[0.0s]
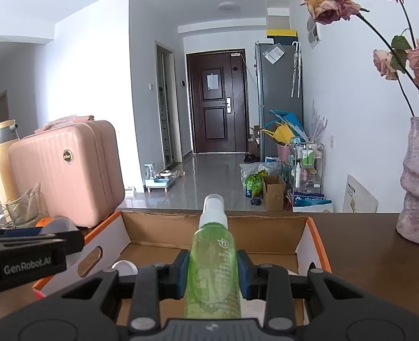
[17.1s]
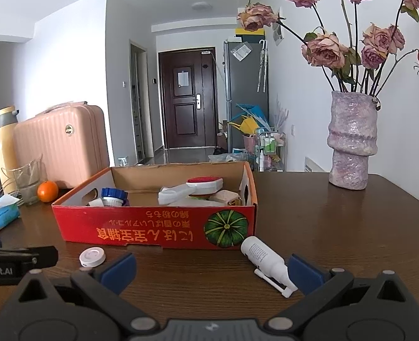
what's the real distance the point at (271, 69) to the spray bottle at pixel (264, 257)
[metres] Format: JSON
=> {"result_m": 2.81}
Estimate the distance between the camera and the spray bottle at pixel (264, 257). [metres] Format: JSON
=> {"result_m": 0.26}
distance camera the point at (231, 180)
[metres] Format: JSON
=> {"result_m": 0.52}
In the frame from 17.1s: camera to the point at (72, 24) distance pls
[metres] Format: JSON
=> {"result_m": 2.34}
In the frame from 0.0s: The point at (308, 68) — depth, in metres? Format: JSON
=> {"result_m": 2.20}
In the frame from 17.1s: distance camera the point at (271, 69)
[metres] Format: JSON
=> {"result_m": 2.62}
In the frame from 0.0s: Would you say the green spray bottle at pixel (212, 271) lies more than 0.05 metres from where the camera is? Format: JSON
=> {"result": true}
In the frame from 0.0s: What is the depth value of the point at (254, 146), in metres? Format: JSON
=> {"result_m": 4.19}
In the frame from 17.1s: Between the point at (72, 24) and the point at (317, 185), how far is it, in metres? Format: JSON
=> {"result_m": 3.49}
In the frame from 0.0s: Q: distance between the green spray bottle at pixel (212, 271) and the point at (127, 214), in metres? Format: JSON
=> {"result_m": 0.33}
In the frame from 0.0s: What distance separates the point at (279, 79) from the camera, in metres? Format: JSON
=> {"result_m": 2.67}
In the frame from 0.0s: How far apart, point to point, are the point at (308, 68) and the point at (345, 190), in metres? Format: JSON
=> {"result_m": 1.54}
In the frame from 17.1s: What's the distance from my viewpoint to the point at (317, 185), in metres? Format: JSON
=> {"result_m": 0.56}
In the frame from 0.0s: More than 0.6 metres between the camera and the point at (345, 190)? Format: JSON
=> {"result": true}
